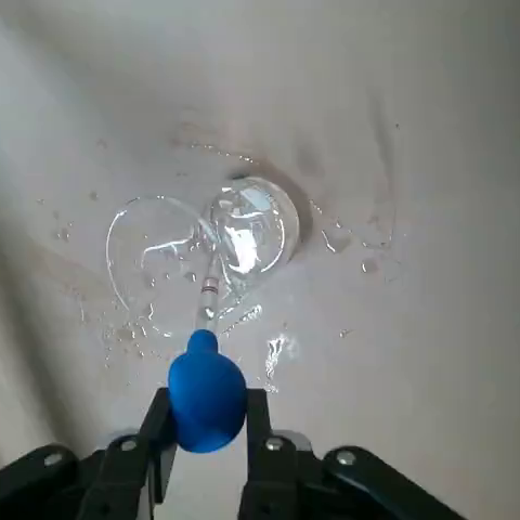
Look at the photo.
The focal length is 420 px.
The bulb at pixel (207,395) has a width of 2.6 centimeters.
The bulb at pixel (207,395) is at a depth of 13.5 centimeters.
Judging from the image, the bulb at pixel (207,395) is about 4.6 centimeters long.
